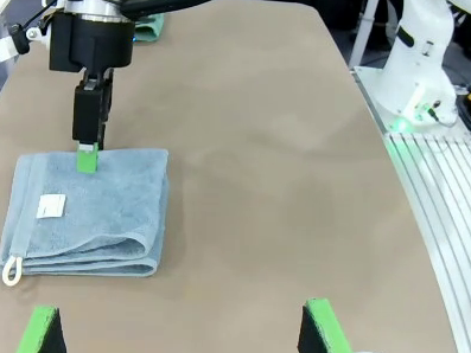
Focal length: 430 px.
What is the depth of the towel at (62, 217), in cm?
50.4
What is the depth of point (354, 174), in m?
0.548
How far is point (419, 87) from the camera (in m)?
0.779
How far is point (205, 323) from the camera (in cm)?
41.0
